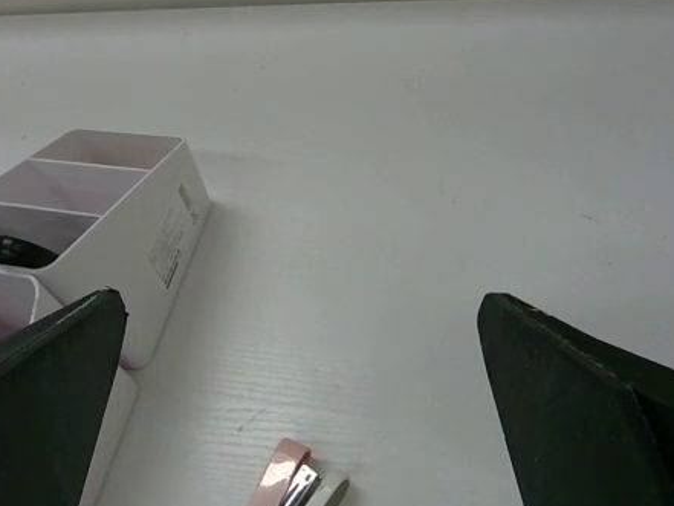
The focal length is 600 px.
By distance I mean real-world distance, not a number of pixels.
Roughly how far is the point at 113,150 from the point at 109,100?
0.146m

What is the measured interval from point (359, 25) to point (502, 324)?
46.9 cm

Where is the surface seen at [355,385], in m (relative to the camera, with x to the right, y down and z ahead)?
(0.011, 0.080, 0.370)

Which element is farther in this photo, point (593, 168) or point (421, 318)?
point (593, 168)

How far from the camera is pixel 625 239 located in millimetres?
403

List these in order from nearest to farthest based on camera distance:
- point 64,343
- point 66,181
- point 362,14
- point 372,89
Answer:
1. point 64,343
2. point 66,181
3. point 372,89
4. point 362,14

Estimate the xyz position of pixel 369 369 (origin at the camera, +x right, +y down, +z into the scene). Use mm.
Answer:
(19, 71, 374)

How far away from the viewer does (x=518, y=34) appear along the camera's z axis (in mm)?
515

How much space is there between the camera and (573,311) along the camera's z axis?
381mm

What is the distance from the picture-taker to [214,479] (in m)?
0.349

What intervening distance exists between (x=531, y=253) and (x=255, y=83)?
0.275m

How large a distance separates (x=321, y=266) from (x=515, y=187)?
0.149 meters

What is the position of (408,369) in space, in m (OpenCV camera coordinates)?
(0.043, 0.070, 0.372)

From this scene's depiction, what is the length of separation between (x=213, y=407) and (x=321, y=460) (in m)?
0.075

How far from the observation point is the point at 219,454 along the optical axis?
0.356 m

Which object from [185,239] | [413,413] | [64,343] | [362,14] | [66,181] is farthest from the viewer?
[362,14]

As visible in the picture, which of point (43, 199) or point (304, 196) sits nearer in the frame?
point (43, 199)

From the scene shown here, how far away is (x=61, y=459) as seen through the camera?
113mm

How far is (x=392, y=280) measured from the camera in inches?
15.95

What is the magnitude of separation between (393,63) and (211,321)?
10.72 inches

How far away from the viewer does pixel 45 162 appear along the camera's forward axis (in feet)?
1.232

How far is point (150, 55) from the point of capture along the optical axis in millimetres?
561

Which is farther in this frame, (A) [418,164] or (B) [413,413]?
(A) [418,164]
